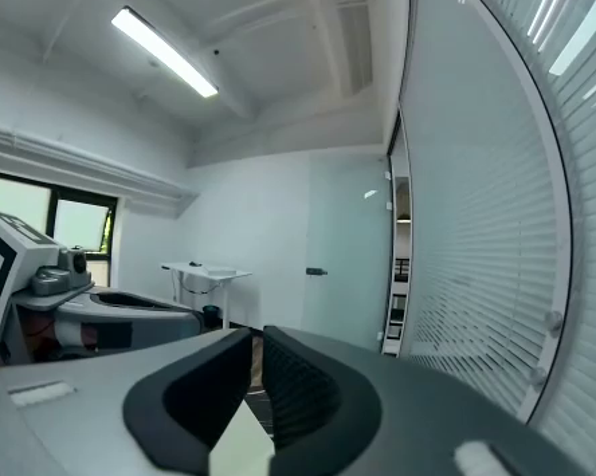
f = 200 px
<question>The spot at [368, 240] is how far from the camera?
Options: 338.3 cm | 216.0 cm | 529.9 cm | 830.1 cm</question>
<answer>216.0 cm</answer>
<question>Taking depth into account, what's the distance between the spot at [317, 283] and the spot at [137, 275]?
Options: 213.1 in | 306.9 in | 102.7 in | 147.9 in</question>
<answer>102.7 in</answer>
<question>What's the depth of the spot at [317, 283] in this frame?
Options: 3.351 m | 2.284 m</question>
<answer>2.284 m</answer>
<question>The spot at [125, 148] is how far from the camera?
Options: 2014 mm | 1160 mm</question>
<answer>2014 mm</answer>
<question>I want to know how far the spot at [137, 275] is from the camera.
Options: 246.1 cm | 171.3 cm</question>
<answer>246.1 cm</answer>
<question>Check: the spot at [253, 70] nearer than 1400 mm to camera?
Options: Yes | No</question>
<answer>No</answer>
